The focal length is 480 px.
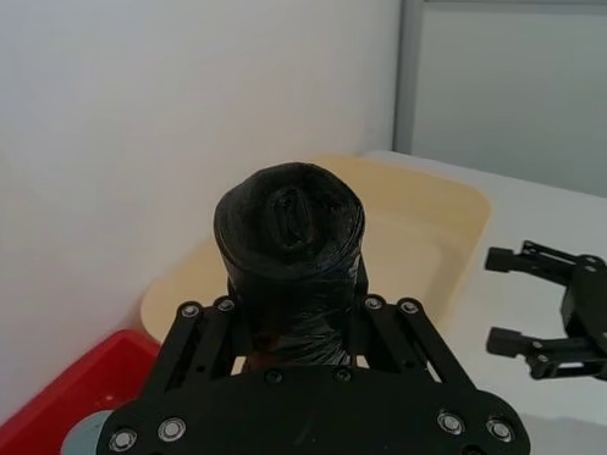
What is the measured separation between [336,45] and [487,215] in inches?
11.79

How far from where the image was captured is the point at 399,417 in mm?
106

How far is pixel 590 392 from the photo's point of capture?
0.47m

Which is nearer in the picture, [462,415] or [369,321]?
[462,415]

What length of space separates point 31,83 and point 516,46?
0.77 meters

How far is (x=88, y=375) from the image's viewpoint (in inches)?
15.17

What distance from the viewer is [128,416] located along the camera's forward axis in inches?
4.20

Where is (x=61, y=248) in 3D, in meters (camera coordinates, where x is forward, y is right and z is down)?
(0.351, -0.181, 0.016)

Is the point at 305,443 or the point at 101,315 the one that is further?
the point at 101,315

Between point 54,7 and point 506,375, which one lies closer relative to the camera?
point 54,7

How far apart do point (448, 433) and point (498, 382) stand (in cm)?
41.8

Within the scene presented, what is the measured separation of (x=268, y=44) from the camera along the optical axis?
0.51m

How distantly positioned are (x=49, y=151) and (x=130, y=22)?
115mm

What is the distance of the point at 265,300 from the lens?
14.1 centimetres

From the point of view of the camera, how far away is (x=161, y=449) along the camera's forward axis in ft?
0.32

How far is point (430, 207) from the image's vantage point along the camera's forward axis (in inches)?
25.15

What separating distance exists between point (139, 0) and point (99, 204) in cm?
15.9

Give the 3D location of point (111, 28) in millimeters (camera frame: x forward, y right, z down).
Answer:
(339, -139, -145)

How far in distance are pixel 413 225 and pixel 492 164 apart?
36.6 centimetres

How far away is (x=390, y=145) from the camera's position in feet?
3.25

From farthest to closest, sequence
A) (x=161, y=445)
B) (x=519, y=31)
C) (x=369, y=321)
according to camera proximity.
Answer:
1. (x=519, y=31)
2. (x=369, y=321)
3. (x=161, y=445)

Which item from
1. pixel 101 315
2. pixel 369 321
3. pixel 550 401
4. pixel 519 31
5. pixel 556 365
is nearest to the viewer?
pixel 369 321

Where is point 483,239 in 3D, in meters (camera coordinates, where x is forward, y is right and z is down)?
(0.645, 0.237, 0.016)
